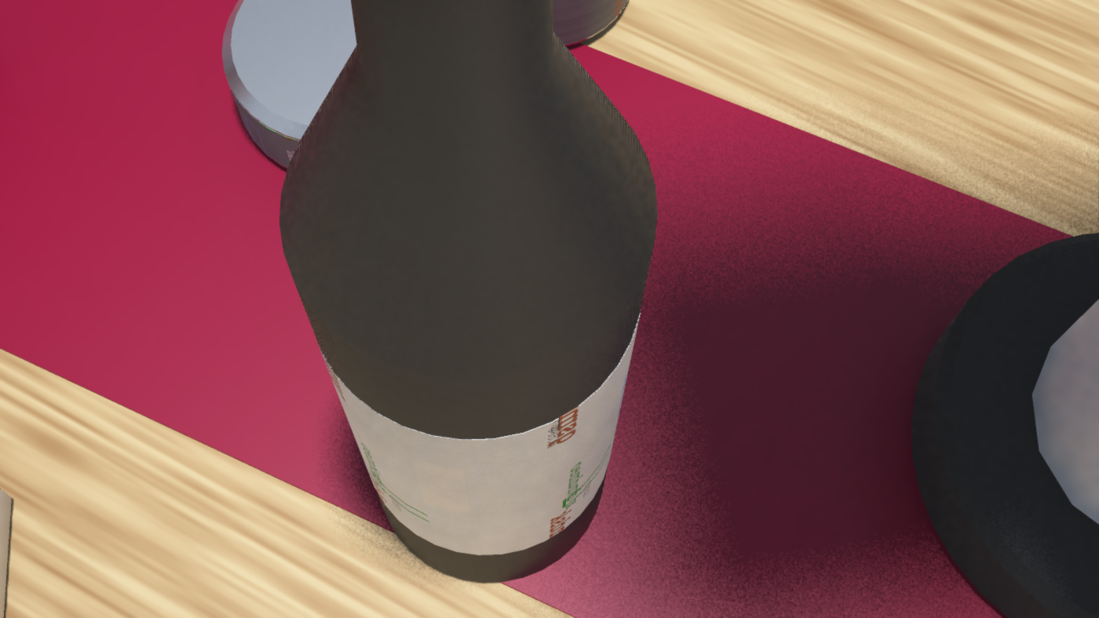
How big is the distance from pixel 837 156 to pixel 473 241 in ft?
0.95

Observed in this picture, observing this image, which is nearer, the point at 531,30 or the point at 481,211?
the point at 531,30

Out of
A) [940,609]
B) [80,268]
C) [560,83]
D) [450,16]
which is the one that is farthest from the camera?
[80,268]

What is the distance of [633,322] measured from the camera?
10.63 inches

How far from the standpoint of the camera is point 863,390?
0.44 metres

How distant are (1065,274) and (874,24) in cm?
13.8

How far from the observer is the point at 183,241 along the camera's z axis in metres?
0.46

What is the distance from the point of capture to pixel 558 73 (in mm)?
210

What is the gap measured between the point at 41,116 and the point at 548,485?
10.77 inches

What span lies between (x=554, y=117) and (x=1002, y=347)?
0.820 ft

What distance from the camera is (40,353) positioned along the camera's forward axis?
0.44m

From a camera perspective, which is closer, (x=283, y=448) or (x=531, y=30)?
(x=531, y=30)

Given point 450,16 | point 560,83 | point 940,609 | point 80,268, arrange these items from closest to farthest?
point 450,16 < point 560,83 < point 940,609 < point 80,268

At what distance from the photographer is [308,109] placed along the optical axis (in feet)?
1.44

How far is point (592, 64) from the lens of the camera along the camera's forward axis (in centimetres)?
49.2

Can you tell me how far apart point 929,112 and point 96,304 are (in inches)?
12.49

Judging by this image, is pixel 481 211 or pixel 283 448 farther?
pixel 283 448

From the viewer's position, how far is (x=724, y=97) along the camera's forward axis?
48.9 cm

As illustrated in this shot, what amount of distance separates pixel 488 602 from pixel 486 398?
178mm

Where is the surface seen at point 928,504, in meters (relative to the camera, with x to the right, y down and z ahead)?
(0.124, 0.064, 0.416)

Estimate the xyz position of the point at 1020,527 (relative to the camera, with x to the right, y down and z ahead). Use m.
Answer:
(0.143, 0.066, 0.385)

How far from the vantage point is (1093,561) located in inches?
15.00

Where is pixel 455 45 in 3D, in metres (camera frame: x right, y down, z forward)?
(-0.013, -0.038, 0.181)
